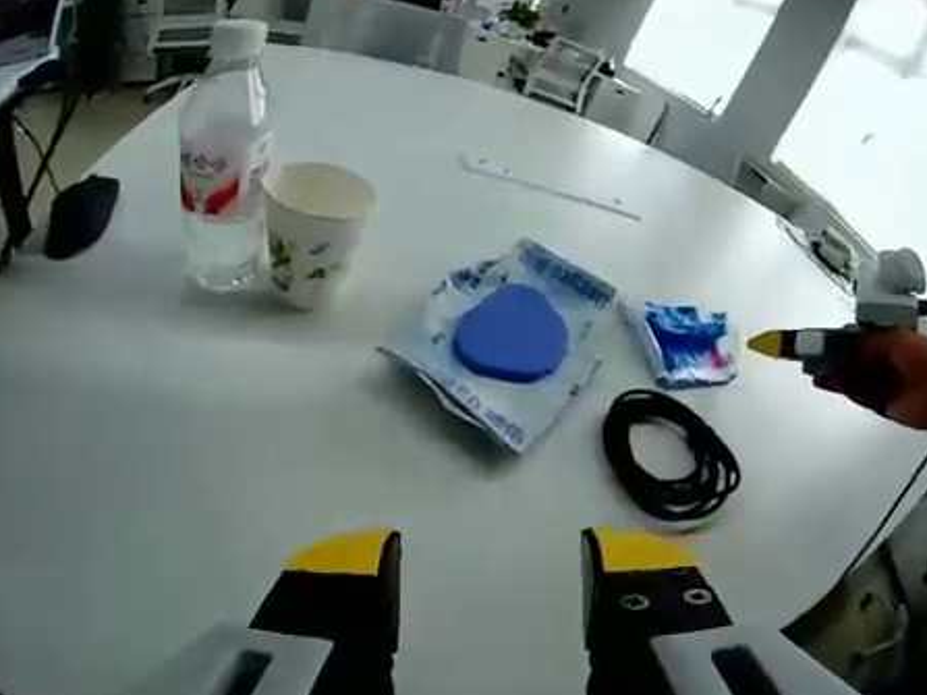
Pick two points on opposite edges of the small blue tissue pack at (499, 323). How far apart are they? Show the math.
Real size ≈ 13.0 cm
Edges: (443, 278), (581, 389)
Apparent size = √((581 − 443)² + (389 − 278)²) = 177 px
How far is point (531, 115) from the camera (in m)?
0.88
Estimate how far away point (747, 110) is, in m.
2.47
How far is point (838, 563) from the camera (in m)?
0.27
